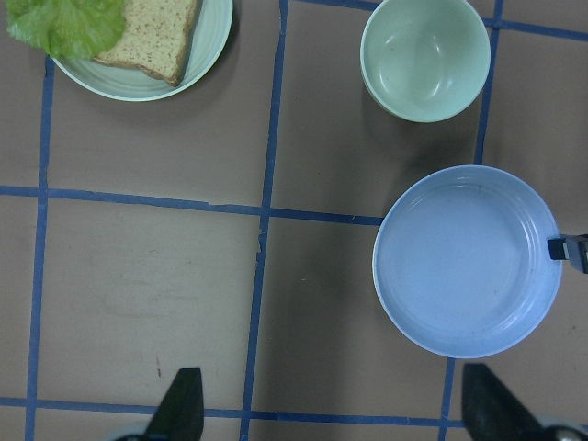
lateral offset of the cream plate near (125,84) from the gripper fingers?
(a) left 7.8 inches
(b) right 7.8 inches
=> a
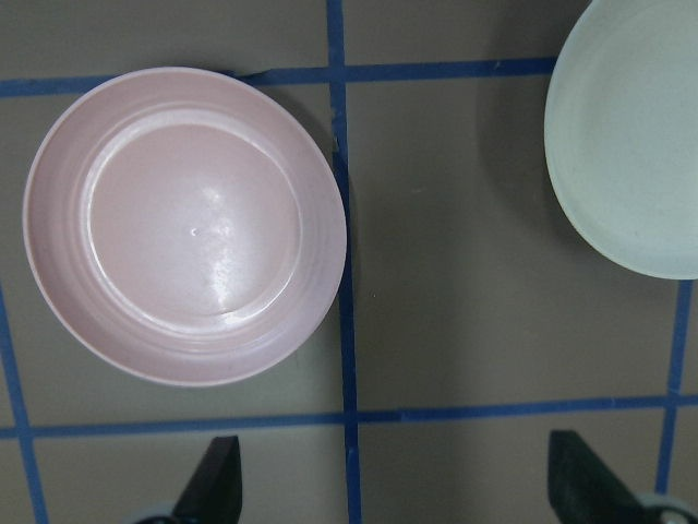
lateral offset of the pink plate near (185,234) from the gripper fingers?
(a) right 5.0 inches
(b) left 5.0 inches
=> b
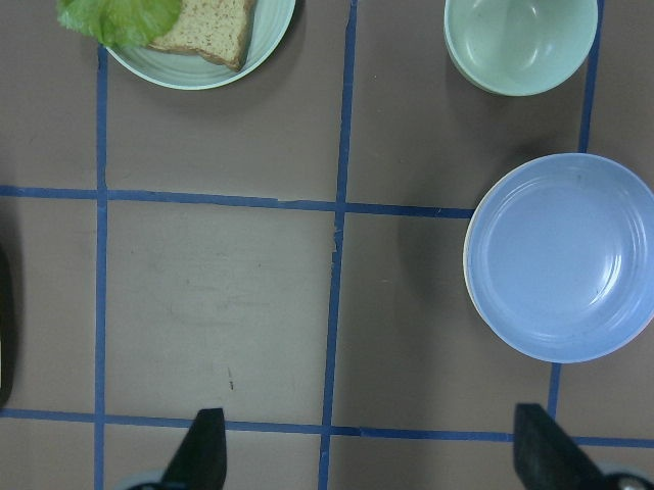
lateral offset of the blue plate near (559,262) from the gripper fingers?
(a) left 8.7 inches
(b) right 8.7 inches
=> b
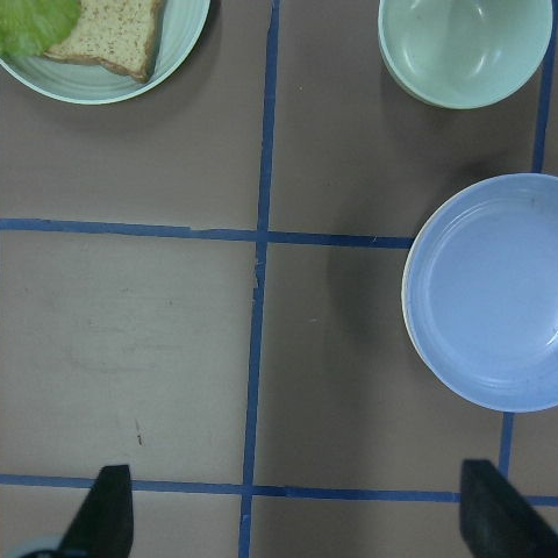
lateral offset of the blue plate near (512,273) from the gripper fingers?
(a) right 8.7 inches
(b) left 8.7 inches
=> a
